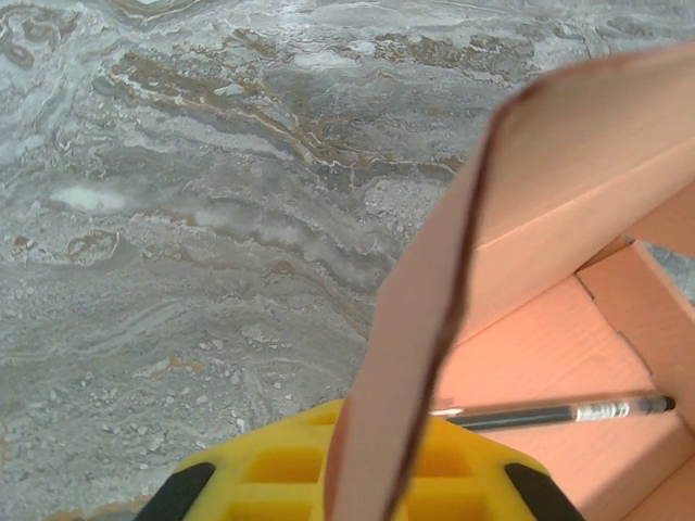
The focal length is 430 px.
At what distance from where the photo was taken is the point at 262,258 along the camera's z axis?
0.208 meters

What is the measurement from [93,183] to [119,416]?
0.112 metres

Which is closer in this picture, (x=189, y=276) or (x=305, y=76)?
(x=189, y=276)

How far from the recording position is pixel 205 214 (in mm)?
212

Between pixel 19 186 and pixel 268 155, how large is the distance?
4.70 inches

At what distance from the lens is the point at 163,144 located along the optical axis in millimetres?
223

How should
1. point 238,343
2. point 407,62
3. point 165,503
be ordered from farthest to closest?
point 407,62 → point 238,343 → point 165,503

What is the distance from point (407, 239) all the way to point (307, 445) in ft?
0.544

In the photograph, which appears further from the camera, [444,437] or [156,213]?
[156,213]

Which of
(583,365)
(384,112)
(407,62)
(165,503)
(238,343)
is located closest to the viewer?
(165,503)

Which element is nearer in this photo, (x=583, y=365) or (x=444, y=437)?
(x=444, y=437)

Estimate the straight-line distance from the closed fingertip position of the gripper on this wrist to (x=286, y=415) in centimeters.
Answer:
9.8

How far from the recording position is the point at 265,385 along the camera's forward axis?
0.606 feet

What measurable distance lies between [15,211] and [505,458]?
0.229 metres

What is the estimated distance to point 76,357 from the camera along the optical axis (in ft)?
0.578

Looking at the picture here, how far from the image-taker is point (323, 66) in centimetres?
26.5

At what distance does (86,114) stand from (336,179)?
13.6 cm

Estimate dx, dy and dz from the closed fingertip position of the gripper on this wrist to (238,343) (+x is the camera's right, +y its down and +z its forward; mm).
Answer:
(-52, 2, 97)

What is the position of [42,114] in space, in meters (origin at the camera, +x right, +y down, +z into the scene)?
(-0.160, -0.076, 0.218)

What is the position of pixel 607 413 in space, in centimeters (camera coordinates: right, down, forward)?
(12.4, 7.4, 20.4)

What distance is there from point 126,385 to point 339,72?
21.0cm

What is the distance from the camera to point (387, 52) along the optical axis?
280mm

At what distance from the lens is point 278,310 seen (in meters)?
0.199

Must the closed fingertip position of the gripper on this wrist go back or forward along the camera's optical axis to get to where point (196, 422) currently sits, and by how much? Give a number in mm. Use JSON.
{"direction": "forward", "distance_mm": 81}

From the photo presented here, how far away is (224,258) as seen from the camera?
0.670 feet

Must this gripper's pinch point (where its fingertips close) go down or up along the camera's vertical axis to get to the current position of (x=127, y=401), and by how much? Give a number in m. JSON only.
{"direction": "down", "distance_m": 0.022}

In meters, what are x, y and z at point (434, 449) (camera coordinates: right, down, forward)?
(0.014, 0.031, 0.070)
